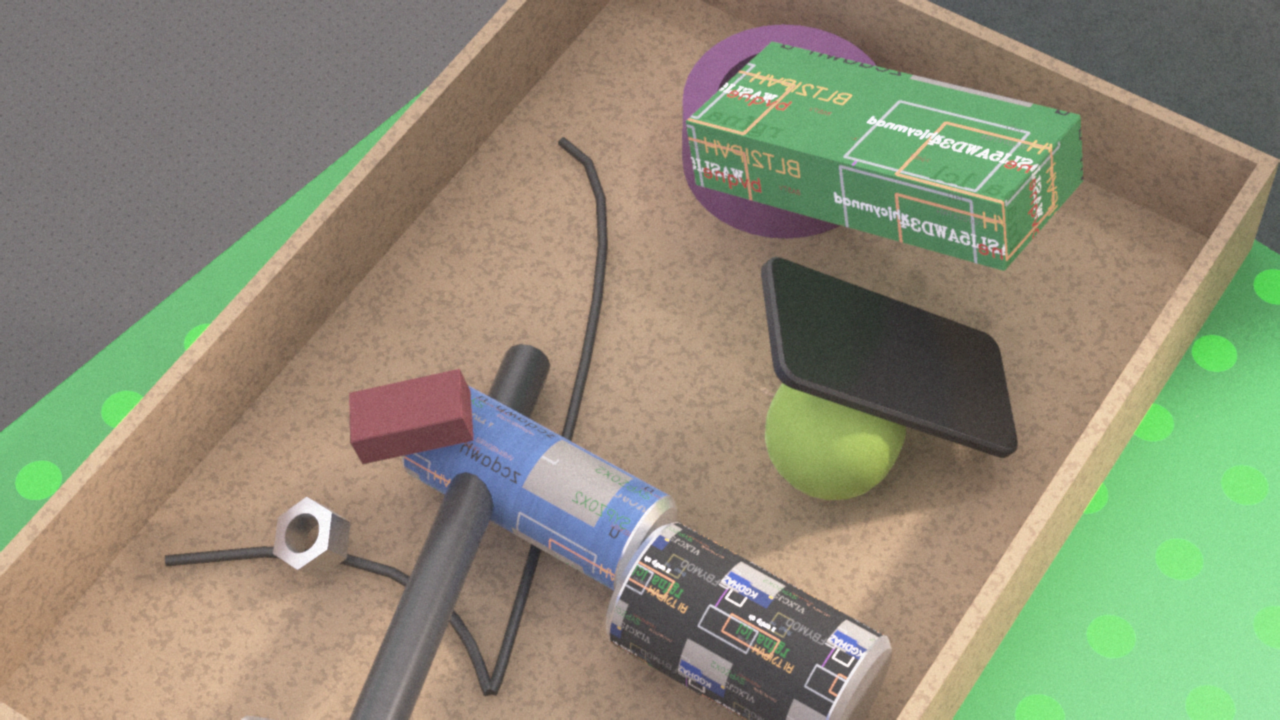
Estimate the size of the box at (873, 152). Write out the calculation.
Physical span ~ 19.4 cm
Opposite edges: (697, 110), (1067, 198)
Span in pixels = sqrt((1067 - 697)**2 + (198 - 110)**2) = 380 px
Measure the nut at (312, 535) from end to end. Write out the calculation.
Physical span ~ 3.2 cm
Opposite edges: (294, 566), (329, 510)
Span in pixels = sqrt((329 - 294)**2 + (566 - 510)**2) = 66 px
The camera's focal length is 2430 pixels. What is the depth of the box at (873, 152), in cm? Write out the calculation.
Distance = focal length * physical span / span in pixels = 2430 * 19.4 / 380 = 124.1 cm
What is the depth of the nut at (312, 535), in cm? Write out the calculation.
Distance = focal length * physical span / span in pixels = 2430 * 3.2 / 66 = 117.8 cm
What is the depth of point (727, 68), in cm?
132.2
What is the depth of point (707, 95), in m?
1.31
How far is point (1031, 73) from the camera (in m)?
1.30
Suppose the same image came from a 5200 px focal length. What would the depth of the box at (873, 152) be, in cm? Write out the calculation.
Distance = focal length * physical span / span in pixels = 5200 * 19.4 / 380 = 265.5 cm
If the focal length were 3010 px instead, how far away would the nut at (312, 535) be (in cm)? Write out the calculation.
Distance = focal length * physical span / span in pixels = 3010 * 3.2 / 66 = 145.9 cm
